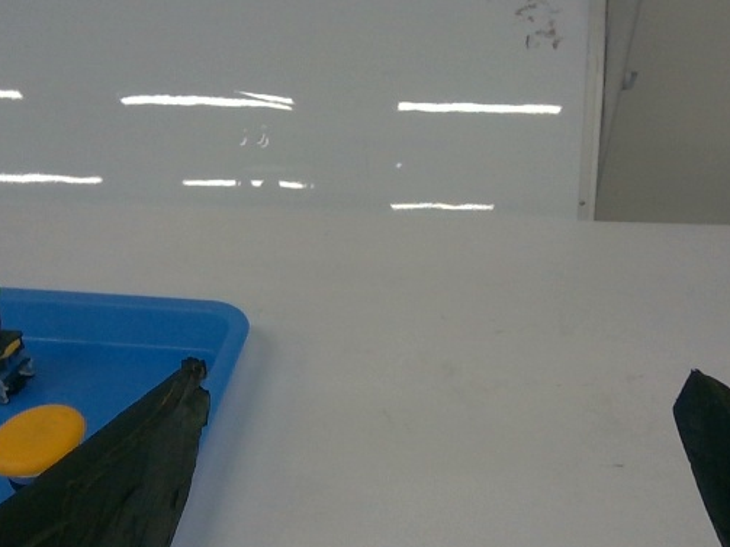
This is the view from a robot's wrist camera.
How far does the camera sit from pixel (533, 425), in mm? 385 mm
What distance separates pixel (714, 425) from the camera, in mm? 89 mm
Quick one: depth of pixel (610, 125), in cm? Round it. 64 cm
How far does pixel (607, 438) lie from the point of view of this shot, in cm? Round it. 38 cm
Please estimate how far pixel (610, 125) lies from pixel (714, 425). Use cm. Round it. 63 cm
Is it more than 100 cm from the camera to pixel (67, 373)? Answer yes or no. no
